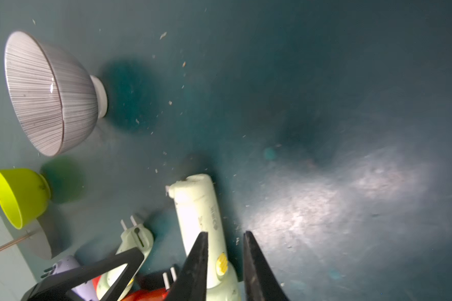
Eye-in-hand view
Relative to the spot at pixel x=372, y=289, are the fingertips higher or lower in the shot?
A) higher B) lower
A)
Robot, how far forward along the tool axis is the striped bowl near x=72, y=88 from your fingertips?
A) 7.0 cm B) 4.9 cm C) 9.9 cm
C)
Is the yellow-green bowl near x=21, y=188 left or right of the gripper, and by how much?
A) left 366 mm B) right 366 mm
A)
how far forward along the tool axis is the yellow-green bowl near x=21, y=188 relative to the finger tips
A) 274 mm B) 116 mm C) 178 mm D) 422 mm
C)
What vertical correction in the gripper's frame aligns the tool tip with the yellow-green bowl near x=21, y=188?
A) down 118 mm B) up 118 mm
A)
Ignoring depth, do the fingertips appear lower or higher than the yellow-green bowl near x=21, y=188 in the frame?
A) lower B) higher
A)
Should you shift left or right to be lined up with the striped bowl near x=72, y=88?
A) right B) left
B)
